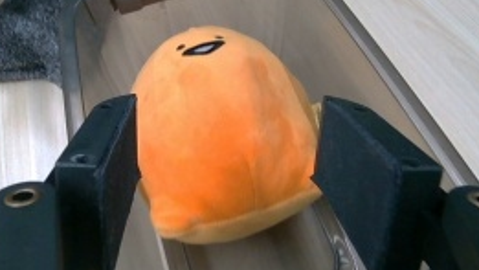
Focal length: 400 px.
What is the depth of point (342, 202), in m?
0.09
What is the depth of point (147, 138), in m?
0.23
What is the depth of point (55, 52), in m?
0.37
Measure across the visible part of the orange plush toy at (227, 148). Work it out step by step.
Actual size ≈ 13.3 cm
Edge pixels: (221, 27), (233, 240)
Size in pixels = √((233 - 221)² + (240 - 27)²) = 213 px
